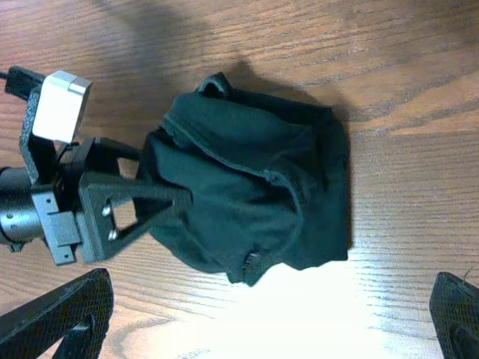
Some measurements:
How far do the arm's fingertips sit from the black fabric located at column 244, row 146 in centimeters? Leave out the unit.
16.7

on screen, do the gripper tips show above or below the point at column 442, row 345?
above

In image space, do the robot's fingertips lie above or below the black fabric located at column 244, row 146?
below

